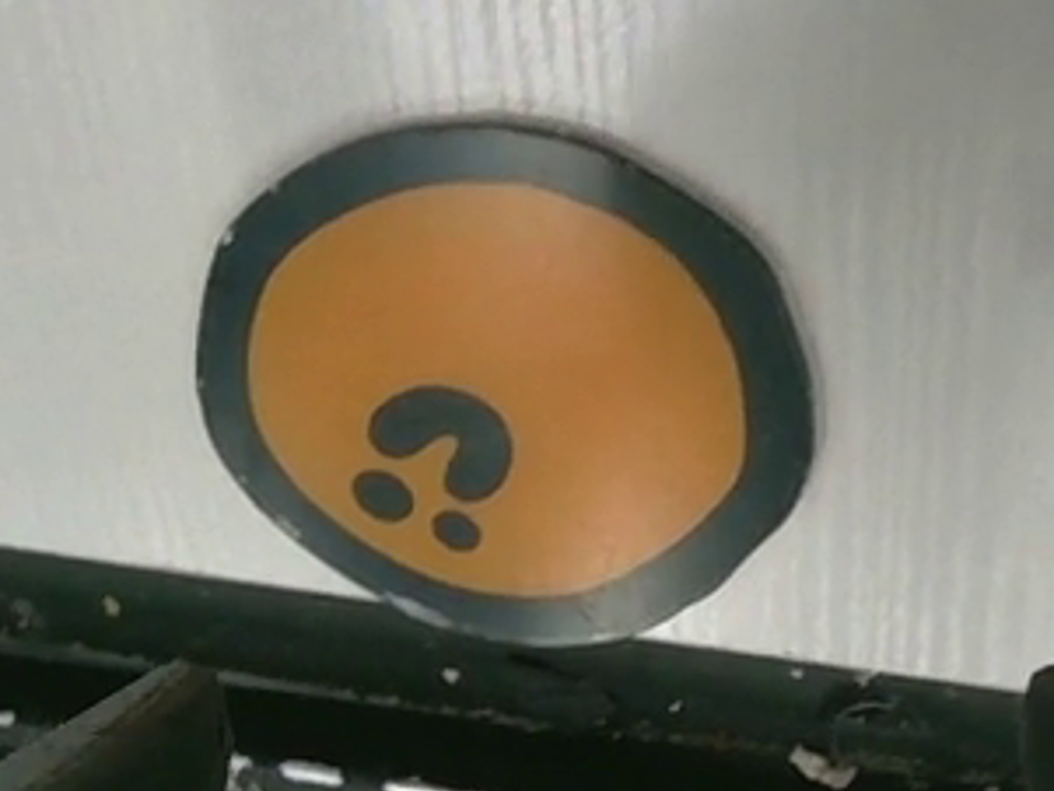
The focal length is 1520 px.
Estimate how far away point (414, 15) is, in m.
0.181
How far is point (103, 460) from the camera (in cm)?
24.1
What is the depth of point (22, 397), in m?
0.237
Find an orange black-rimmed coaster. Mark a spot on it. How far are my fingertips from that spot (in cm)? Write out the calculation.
Where the fingertips would meet: at (620, 694), depth ≈ 15.0 cm
Orange black-rimmed coaster: at (505, 369), depth ≈ 20.7 cm
Forward = object depth - fingertip depth = 20.7 - 15.0 = 5.7 cm
Right of the fingertips ≈ -1.6 cm
Down from the fingertips ≈ -3.8 cm
Total distance = sqrt(forward^2 + right^2 + down^2) = sqrt(5.7^2 + (-1.6)^2 + (-3.8)^2) = 7.0 cm
